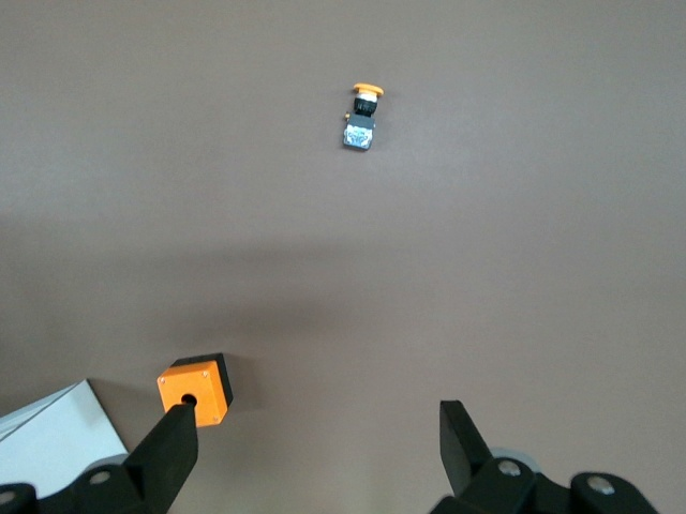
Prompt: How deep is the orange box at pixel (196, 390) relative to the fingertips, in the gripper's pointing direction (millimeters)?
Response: ~372 mm.

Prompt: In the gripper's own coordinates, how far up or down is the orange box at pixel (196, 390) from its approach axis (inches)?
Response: Down by 6.3 in.

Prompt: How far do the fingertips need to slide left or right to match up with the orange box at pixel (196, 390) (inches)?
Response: Left by 7.2 in.

